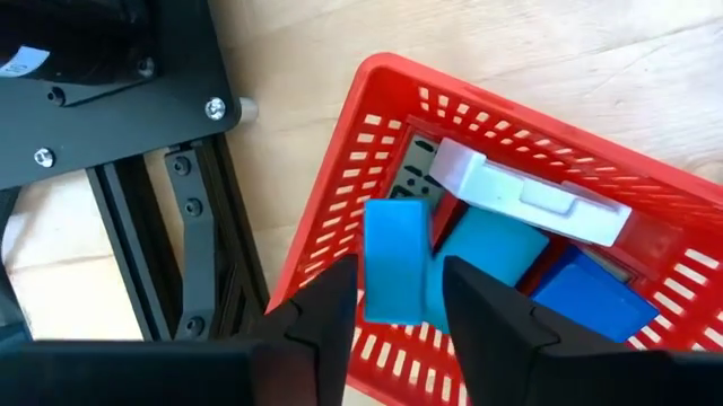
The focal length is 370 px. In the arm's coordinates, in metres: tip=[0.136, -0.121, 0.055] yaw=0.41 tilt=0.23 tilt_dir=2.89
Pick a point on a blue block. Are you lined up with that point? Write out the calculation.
Blue block: pixel (394, 265)
Going straight down, the gripper lands at: (398, 270)
Error right in the image ≈ 0.000 m
Error up in the image ≈ 0.004 m
Image right, in the arm's axes = (cos(yaw), sin(yaw)) = (cos(0.41), sin(0.41)) = (0.917, 0.399)
Image up, in the arm's axes = (-sin(yaw), cos(yaw)) = (-0.399, 0.917)
Move = error right * image right + error up * image up = 0.000 * (0.917, 0.399) + 0.004 * (-0.399, 0.917) = (-0.002, 0.004) m
Target = tip + move = (0.136, -0.121) + (-0.002, 0.004) = (0.134, -0.117) m
Distance to move = sqrt((-0.002)^2 + 0.004^2) = 0.004 m
Lined up (within 0.02 m)? 0.004 < 0.02, so yes
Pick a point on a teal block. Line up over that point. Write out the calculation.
Teal block: pixel (490, 248)
Going straight down, the gripper lands at: (398, 270)
Error right in the image ≈ 0.032 m
Error up in the image ≈ -0.003 m
Image right, in the arm's axes = (cos(yaw), sin(yaw)) = (cos(0.41), sin(0.41)) = (0.917, 0.399)
Image up, in the arm's axes = (-sin(yaw), cos(yaw)) = (-0.399, 0.917)
Move = error right * image right + error up * image up = 0.032 * (0.917, 0.399) + (-0.003) * (-0.399, 0.917) = (0.031, 0.010) m
Target = tip + move = (0.136, -0.121) + (0.031, 0.010) = (0.167, -0.111) m
Distance to move = sqrt(0.031^2 + 0.010^2) = 0.033 m
Lined up before moving (within 0.02 m)? 0.033 >= 0.02, so no
